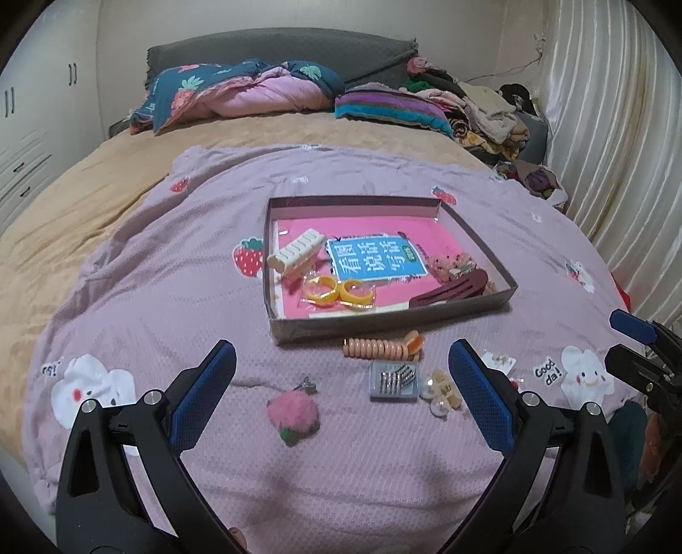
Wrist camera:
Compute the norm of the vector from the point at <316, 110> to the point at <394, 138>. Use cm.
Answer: ~56 cm.
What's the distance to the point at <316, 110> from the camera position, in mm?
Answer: ~1196 mm.
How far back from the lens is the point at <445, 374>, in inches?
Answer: ~9 in.
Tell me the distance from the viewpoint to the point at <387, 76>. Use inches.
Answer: ~64 in.
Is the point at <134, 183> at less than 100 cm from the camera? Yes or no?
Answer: Yes.
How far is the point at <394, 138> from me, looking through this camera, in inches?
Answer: ~35 in.
